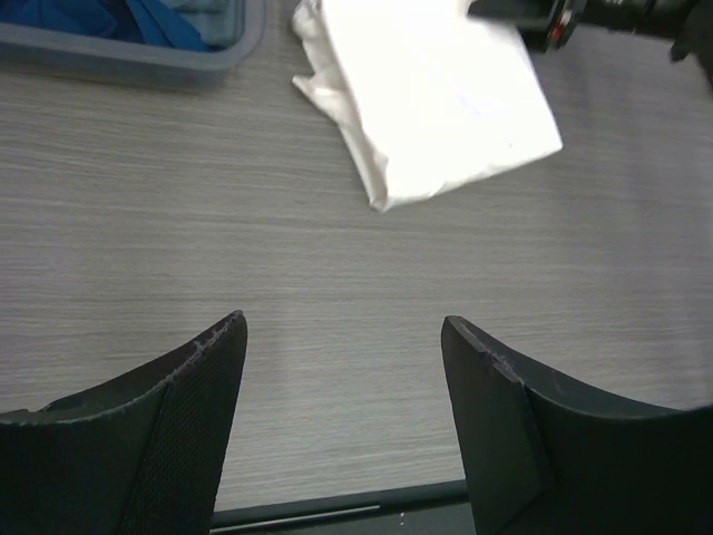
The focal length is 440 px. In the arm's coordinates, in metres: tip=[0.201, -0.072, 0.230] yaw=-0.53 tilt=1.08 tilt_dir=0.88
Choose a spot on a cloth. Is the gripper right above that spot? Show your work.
Cloth: at (429, 89)
Where the gripper would land: (273, 337)
Gap right in the image ≈ 0.128 m
Gap up in the image ≈ 0.223 m
Image right, in the arm's axes = (cos(yaw), sin(yaw)) = (cos(-0.53), sin(-0.53)) = (0.863, -0.506)
Image up, in the arm's axes = (-sin(yaw), cos(yaw)) = (0.506, 0.863)
Move = gap right × image right + gap up × image up = 0.128 × (0.863, -0.506) + 0.223 × (0.506, 0.863) = (0.223, 0.128) m
Target = tip + move = (0.201, -0.072) + (0.223, 0.128) = (0.424, 0.056) m
Distance to move = √(0.223² + 0.128²) = 0.257 m
Lined up (within 0.02 m)? 0.257 ≥ 0.02, so no
